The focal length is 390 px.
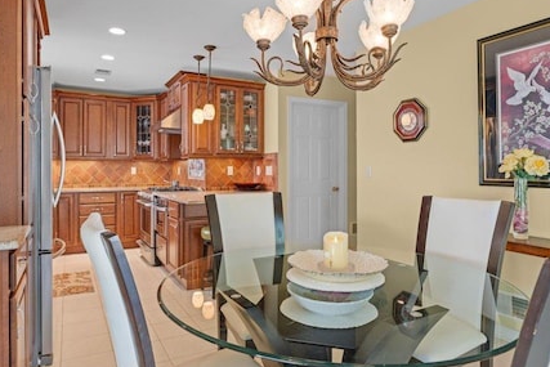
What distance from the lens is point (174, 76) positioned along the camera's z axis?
497cm

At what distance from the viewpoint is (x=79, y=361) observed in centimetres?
244

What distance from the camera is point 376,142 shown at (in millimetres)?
3806

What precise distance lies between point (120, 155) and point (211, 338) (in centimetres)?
516

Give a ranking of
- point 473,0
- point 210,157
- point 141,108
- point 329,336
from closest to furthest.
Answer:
point 329,336 < point 473,0 < point 210,157 < point 141,108

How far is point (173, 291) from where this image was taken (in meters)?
1.59

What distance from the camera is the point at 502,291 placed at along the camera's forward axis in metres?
1.62

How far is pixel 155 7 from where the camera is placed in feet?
9.63

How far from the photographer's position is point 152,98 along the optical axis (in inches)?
233

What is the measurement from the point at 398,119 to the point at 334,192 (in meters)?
1.85

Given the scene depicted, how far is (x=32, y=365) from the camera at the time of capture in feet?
7.72

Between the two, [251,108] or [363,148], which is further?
[251,108]

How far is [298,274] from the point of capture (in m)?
1.46

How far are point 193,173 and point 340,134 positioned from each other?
211 cm

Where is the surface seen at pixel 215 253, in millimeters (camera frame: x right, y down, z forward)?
(-340, 397, 2267)

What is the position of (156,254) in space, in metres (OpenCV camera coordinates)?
(-1.43, 0.85, 4.76)

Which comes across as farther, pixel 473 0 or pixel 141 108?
pixel 141 108

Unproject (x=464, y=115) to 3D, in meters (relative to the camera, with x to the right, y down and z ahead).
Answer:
(1.43, -0.52, 2.99)

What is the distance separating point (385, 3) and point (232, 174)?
399 cm

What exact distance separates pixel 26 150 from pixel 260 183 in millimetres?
3341

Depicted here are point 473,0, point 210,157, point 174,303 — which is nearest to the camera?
point 174,303

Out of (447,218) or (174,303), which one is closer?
(174,303)

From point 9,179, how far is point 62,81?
402 centimetres
